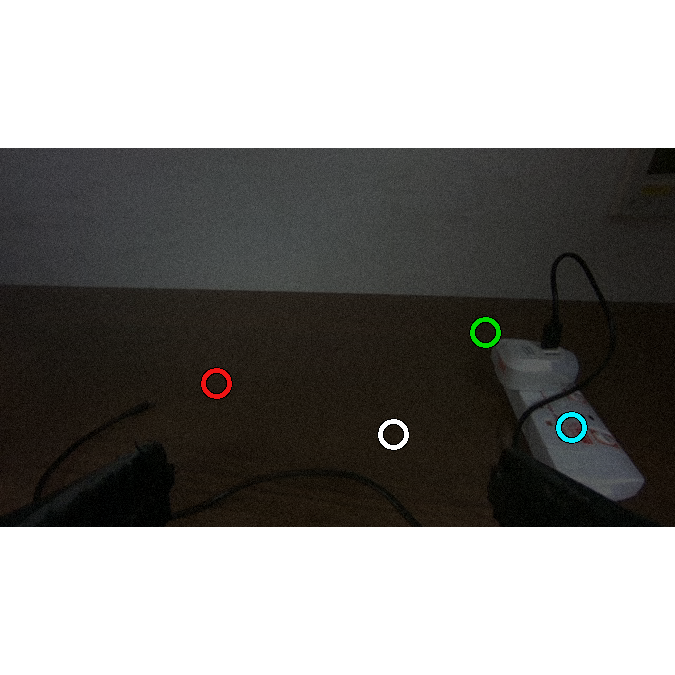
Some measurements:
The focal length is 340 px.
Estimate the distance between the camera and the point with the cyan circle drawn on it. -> The photo places the point with the cyan circle drawn on it at a depth of 29.3 centimeters.
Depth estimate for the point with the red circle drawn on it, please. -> The distance between the lens and the point with the red circle drawn on it is 40.7 centimeters.
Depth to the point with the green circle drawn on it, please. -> The distance between the lens and the point with the green circle drawn on it is 49.5 centimeters.
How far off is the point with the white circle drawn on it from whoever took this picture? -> The distance between the lens and the point with the white circle drawn on it is 32.9 centimeters.
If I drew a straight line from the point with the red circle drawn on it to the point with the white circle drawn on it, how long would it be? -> The real-world distance between the point with the red circle drawn on it and the point with the white circle drawn on it is approximately 21.6 centimeters.
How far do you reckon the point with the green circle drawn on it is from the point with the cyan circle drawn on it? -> The point with the green circle drawn on it and the point with the cyan circle drawn on it sit about 21.9 centimeters from each other.
